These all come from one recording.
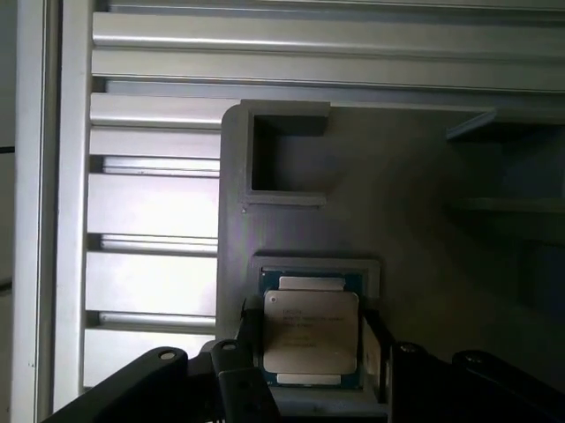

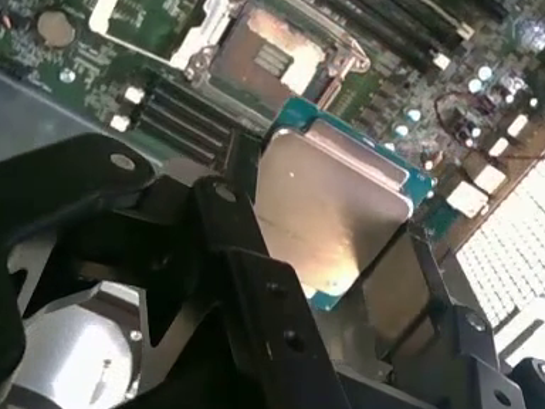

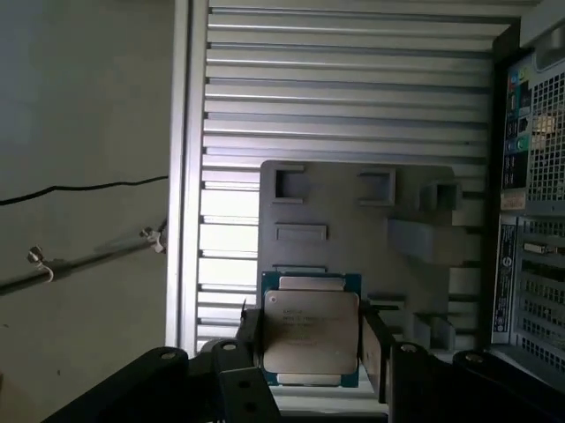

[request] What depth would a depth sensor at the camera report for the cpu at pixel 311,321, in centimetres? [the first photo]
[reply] Maybe 15.5 centimetres.
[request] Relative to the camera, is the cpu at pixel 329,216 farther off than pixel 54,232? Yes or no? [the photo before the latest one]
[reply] yes
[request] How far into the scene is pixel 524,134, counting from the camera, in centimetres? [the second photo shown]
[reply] Looks like 34.4 centimetres.
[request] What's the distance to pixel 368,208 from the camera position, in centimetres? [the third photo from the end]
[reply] Maybe 16.5 centimetres.
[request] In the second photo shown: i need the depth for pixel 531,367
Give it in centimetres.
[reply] Maybe 10.7 centimetres.
